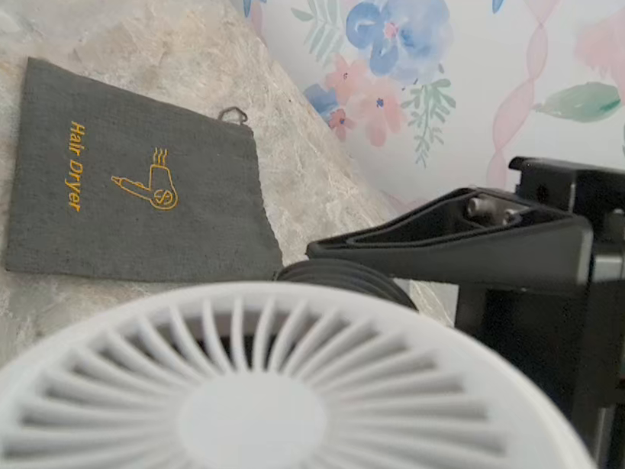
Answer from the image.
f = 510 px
Any idea how wide the grey pouch at pixel column 136, row 186 is in metres?
Answer:
0.248 m
